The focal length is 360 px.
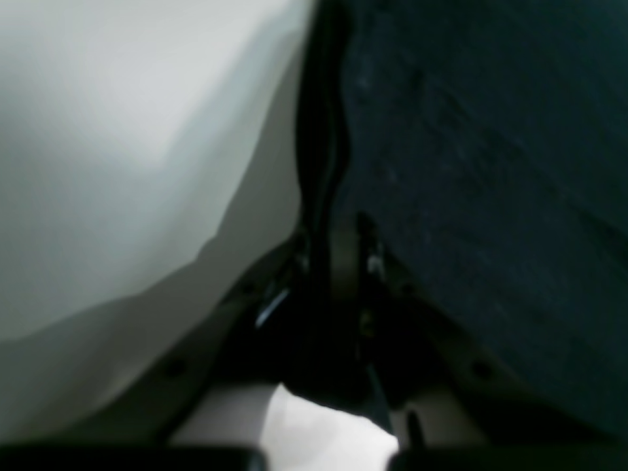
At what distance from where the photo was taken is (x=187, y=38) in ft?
0.378

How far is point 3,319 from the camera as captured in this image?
0.094 m

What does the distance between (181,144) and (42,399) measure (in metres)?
0.079

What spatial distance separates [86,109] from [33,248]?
0.134 feet

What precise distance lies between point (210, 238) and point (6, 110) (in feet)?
0.203

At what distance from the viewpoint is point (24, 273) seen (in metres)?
0.096

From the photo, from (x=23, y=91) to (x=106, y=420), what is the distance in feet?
0.306

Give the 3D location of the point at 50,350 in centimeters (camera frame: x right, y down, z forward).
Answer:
(-6.9, 3.0, 9.6)

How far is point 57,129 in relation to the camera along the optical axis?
0.101 metres

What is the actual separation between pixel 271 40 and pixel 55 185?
0.081 metres

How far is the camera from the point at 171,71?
113 mm

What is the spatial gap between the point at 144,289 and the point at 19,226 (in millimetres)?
35

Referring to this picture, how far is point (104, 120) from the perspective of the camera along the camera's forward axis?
0.345 ft

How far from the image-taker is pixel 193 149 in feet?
0.368

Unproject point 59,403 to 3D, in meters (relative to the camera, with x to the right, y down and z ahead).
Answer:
(-0.067, 0.045, 0.096)

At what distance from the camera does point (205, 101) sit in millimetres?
115

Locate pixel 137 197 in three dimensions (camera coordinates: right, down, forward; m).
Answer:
(-0.051, -0.011, 0.106)

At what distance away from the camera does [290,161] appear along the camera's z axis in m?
0.121
